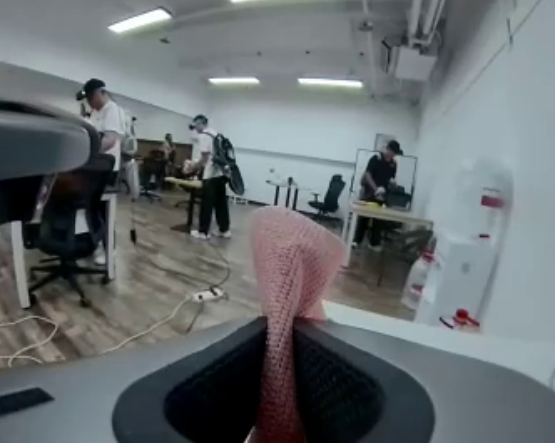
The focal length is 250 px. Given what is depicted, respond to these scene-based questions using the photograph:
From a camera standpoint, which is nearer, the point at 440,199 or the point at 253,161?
the point at 440,199

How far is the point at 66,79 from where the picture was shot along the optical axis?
341.1 centimetres

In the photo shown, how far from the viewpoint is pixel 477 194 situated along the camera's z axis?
119.9cm

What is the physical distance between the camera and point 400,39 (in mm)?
2695

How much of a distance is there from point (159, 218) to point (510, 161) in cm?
440.4

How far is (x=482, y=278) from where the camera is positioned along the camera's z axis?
1188 mm

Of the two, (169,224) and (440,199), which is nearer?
(440,199)

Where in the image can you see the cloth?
[283, 330]

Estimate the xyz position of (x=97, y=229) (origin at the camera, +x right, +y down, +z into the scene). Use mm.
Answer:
(-1298, 82, 1638)

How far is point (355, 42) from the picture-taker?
3.50 m

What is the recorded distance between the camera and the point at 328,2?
2728 millimetres

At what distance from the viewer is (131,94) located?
180.91 inches

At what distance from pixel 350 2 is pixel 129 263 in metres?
4.17

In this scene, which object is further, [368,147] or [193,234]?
[368,147]

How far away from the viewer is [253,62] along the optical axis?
16.129 feet

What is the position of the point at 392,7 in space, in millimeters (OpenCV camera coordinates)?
(1485, -2757, 2446)

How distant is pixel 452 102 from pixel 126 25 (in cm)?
453.8

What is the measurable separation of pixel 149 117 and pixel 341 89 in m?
4.50
